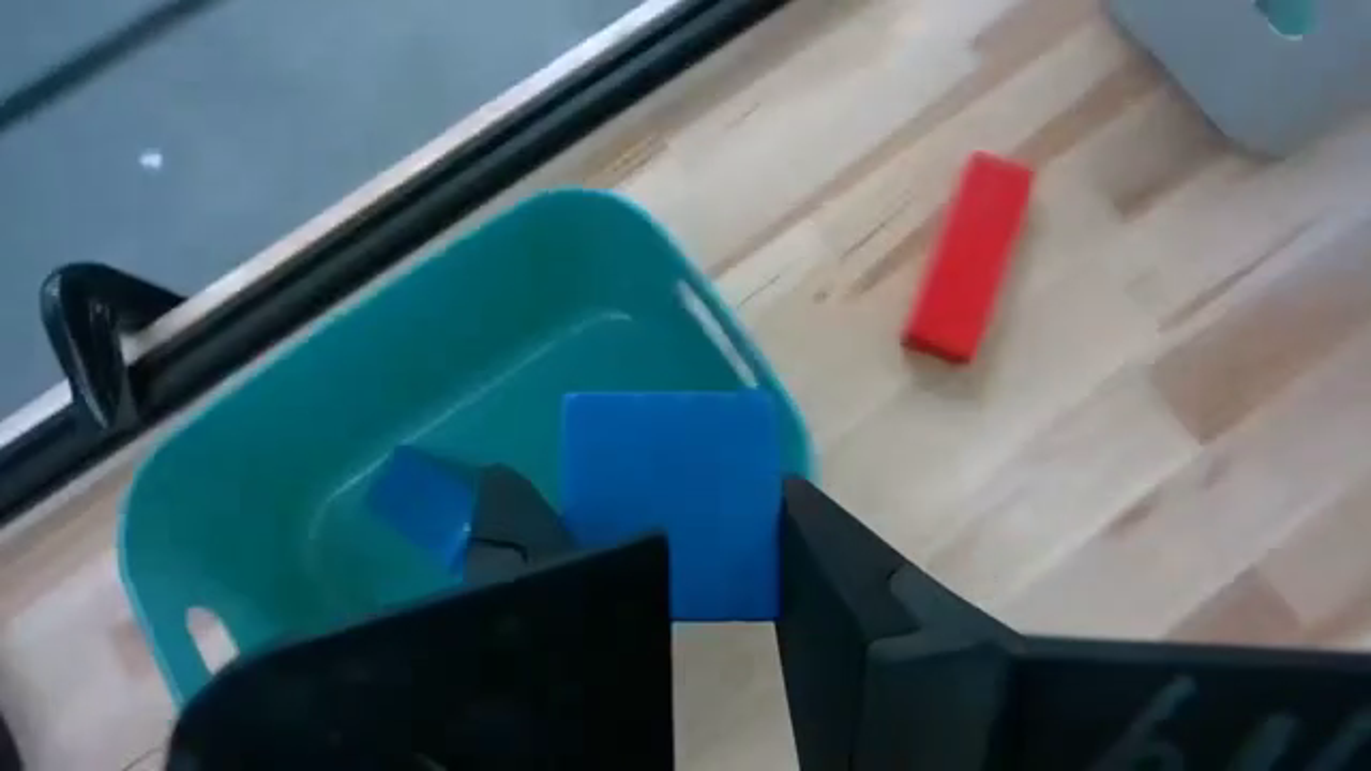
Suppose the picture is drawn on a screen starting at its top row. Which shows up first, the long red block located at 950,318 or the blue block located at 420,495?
the long red block

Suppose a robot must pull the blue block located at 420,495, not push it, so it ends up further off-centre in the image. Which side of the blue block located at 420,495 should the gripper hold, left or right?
left

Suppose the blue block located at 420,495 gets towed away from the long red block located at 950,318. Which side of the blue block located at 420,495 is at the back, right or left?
right

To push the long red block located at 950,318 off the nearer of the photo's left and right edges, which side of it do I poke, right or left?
left

